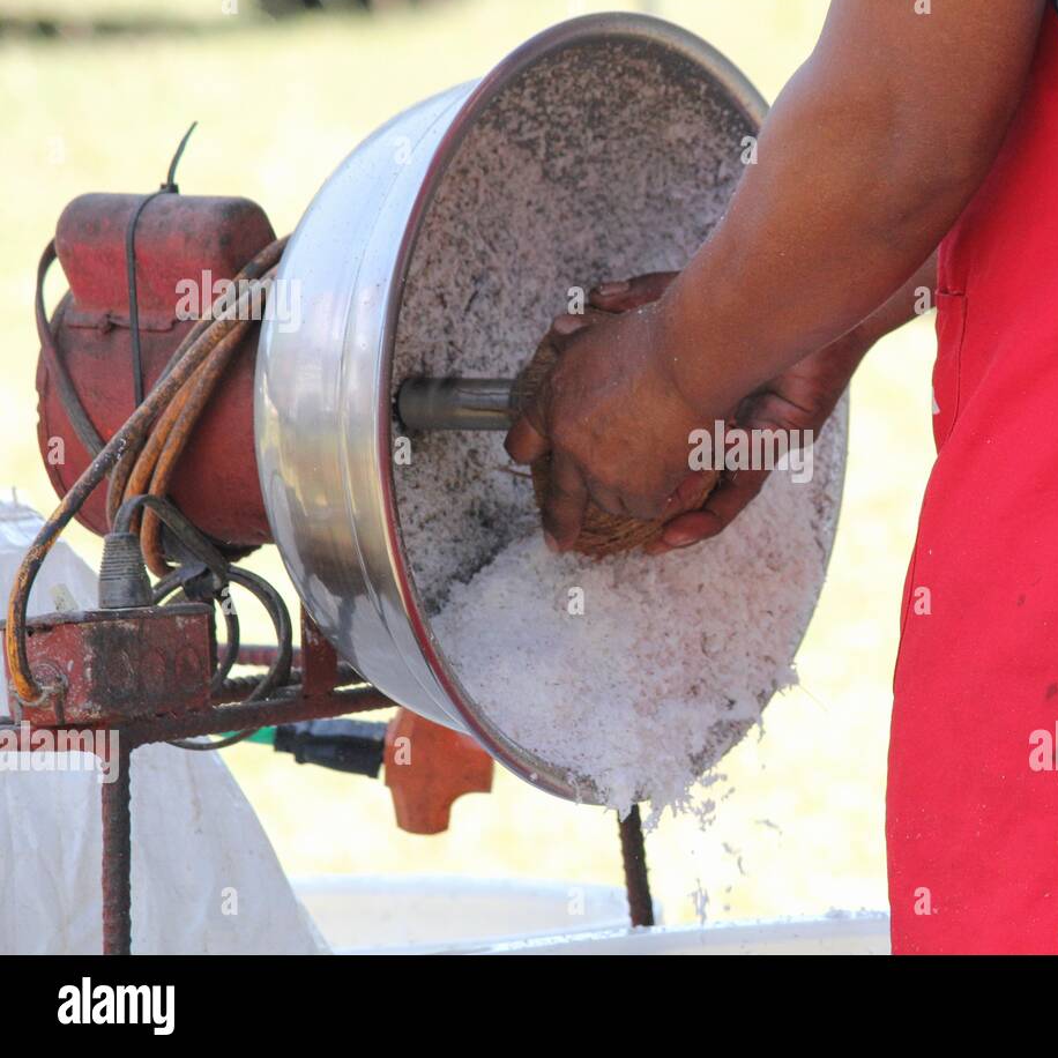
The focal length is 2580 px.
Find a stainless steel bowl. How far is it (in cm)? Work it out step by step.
Pixel: (375, 284)
Edge pixels: (310, 609), (610, 14)
Apparent size = √((610 − 310)² + (609 − 14)²) = 666 px
Physical size ≈ 36.7 cm
Distance = focal length × physical size ÷ apparent size = 2580 × 36.7 ÷ 666 = 142.2 cm
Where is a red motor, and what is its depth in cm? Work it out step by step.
Pixel: (165, 322)
Edge pixels: (133, 196), (199, 527)
Apparent size = √((199 − 133)² + (527 − 196)²) = 338 px
Physical size ≈ 20.8 cm
Distance = focal length × physical size ÷ apparent size = 2580 × 20.8 ÷ 338 = 158.8 cm
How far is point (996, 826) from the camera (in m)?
1.24
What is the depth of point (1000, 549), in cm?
124.3
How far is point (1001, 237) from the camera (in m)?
1.27
